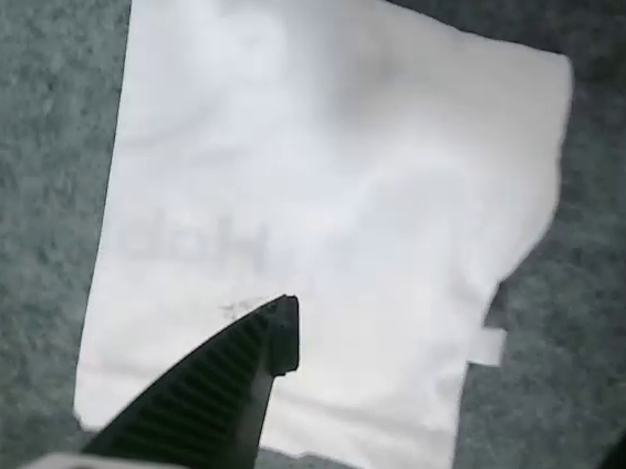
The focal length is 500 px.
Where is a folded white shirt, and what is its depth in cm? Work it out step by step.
Pixel: (335, 176)
Endpoints: (108, 183), (519, 262)
Apparent size = √((519 − 108)² + (262 − 183)²) = 419 px
Real size ≈ 16.0 cm
Distance from the camera = focal length × real size ÷ apparent size = 500 × 16.0 ÷ 419 = 19.1 cm
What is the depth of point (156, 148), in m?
0.187
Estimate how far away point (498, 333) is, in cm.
20.0
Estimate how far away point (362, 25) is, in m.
0.168
